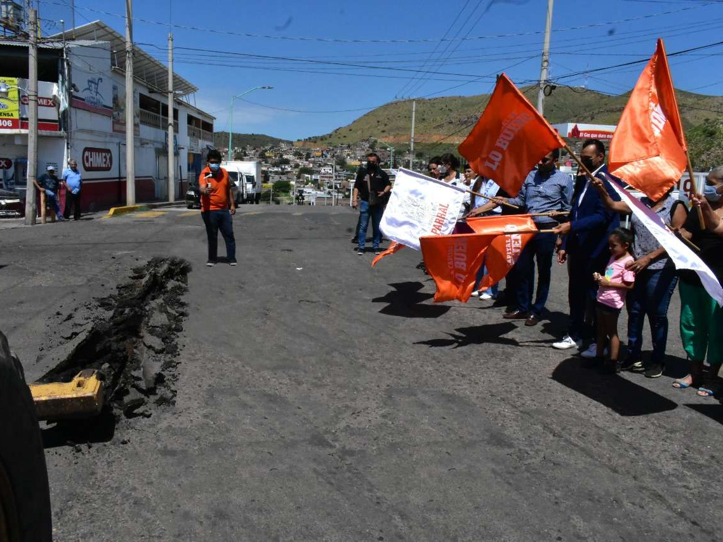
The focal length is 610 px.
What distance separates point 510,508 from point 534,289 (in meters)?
7.24

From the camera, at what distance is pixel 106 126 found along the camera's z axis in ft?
92.7

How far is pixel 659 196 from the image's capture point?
16.9 feet

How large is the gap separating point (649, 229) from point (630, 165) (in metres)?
0.80

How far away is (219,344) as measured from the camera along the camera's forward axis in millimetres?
6110

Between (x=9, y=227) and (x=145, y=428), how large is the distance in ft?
53.3

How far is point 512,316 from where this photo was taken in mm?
7646

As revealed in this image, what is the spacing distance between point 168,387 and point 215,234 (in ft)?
18.0

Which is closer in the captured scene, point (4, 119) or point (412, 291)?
point (412, 291)

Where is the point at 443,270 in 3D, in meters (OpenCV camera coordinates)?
(0.91, 0.00, 6.76)

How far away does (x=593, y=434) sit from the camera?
175 inches

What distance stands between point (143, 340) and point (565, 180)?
16.3 feet

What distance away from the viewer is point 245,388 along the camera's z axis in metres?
5.05

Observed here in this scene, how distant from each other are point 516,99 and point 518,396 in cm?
281

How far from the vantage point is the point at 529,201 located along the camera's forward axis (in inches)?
286

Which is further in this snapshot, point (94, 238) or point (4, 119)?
point (4, 119)

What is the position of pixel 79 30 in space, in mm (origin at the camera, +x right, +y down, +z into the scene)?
(-12340, -10522, 26290)

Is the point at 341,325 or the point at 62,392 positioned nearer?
the point at 62,392

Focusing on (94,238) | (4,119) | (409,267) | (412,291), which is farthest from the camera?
(4,119)

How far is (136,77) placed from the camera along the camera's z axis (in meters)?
34.6

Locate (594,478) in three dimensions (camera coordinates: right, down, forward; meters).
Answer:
(1.46, 1.30, 3.84)

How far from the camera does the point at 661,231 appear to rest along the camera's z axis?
4654mm

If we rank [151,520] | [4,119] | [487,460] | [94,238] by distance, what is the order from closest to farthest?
[151,520], [487,460], [94,238], [4,119]
